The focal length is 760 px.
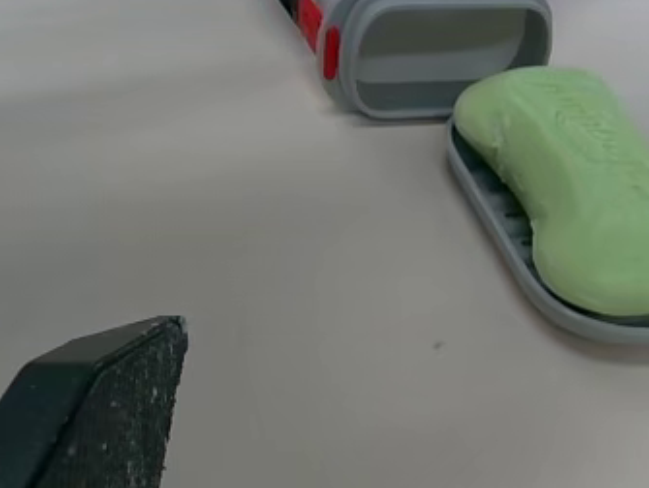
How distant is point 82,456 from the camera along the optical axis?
0.226 ft

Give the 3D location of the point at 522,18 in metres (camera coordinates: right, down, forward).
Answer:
(0.062, -0.071, 0.240)

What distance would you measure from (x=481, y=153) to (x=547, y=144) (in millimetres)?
24

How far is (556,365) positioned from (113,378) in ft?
0.397

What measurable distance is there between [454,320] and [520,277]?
0.020 m

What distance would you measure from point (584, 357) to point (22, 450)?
0.139 metres

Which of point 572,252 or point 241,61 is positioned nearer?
point 572,252

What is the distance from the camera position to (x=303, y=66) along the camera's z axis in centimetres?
26.4

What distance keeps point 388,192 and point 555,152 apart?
4.9cm

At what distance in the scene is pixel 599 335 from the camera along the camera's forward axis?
0.560 feet

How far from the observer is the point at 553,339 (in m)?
0.176

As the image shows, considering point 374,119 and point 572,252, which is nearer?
point 572,252

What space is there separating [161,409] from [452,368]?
0.091 m

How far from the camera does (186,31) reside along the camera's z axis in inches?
10.88

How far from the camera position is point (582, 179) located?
0.593ft

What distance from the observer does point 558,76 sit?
0.707 ft

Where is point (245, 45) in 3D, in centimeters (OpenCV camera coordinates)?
(-2.7, -6.9, 27.3)

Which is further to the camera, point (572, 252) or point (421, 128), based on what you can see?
point (421, 128)

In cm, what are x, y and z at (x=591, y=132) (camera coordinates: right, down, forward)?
(6.9, -2.9, 19.4)

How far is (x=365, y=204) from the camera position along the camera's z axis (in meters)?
0.214

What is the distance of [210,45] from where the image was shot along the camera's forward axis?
0.889 ft
